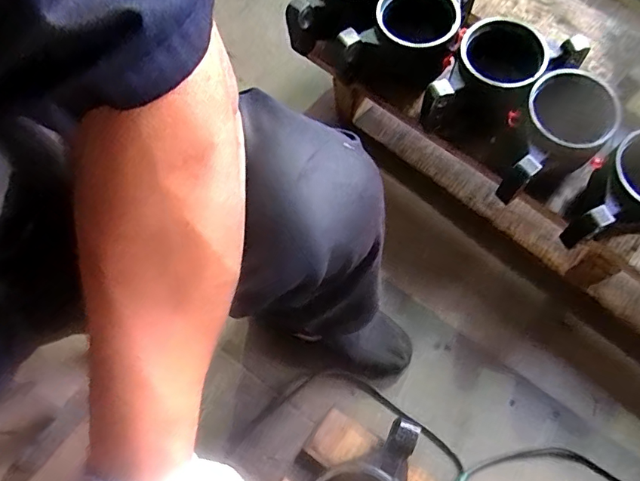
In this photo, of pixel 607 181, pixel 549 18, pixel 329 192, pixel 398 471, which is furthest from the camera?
pixel 549 18

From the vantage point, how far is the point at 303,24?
26.41 inches

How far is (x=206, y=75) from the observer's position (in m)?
0.213

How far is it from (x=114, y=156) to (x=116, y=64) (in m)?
0.042

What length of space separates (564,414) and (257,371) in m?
0.465

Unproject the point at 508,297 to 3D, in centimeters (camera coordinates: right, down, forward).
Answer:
(29.9, 9.1, 70.9)

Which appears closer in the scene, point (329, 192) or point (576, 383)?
point (329, 192)

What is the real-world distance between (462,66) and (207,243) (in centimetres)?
51.8

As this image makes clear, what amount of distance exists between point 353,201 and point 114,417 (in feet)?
0.580

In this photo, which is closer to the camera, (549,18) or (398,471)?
(398,471)

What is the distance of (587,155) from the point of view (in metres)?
0.576

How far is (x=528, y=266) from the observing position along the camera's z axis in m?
0.728

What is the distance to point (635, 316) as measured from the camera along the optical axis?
68.7cm

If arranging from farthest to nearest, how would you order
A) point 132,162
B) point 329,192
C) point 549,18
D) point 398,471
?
1. point 549,18
2. point 398,471
3. point 329,192
4. point 132,162

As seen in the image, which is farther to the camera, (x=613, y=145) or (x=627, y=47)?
(x=627, y=47)

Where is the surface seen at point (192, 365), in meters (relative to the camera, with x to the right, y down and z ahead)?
(-0.071, 0.071, 0.262)

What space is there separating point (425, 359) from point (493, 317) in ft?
0.417

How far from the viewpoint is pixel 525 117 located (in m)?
0.606

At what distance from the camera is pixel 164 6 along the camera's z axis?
0.191m

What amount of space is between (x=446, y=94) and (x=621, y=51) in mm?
415

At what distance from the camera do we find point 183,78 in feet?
0.670

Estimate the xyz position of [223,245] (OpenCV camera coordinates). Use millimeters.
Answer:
(-48, 3, 236)

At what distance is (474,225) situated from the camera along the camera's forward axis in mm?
766
